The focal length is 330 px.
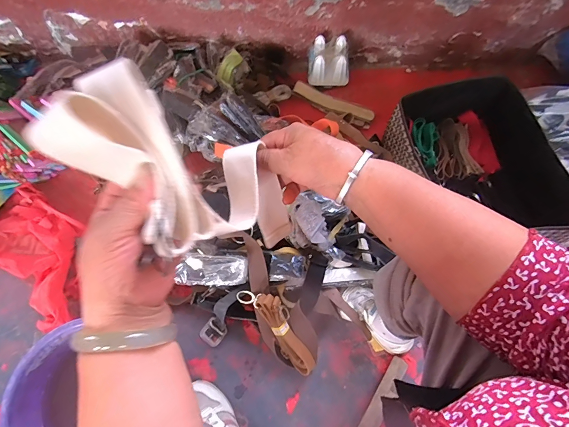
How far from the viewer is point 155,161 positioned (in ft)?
0.78

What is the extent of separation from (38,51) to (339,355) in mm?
1359

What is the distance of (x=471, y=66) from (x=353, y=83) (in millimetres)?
421

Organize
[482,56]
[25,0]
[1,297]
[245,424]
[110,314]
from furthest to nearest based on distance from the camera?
[482,56]
[25,0]
[1,297]
[245,424]
[110,314]

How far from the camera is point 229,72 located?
0.94 m

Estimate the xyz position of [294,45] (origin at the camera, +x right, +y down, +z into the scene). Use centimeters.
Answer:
(3.0, -53.0, 102.6)

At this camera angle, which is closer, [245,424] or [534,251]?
[534,251]

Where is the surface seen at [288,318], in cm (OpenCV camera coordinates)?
(0.8, 22.3, 68.8)

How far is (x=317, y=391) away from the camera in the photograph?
0.72m

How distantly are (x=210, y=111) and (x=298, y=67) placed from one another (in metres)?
0.44

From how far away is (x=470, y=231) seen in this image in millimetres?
277

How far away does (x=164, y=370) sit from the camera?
25.3cm

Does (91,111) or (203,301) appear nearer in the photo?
(91,111)

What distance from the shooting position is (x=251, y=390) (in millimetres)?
716

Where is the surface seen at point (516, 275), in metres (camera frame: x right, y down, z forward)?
(0.191, 0.051, 0.267)

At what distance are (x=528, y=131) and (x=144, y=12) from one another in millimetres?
1068

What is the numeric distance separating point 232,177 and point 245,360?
1.880 feet

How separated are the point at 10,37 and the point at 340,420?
1.48 m

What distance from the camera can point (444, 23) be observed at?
37.32 inches

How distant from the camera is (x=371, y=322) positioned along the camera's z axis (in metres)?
0.69

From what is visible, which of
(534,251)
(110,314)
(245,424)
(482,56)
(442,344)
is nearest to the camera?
(110,314)

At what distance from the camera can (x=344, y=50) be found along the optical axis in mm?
961

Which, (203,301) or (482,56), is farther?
(482,56)
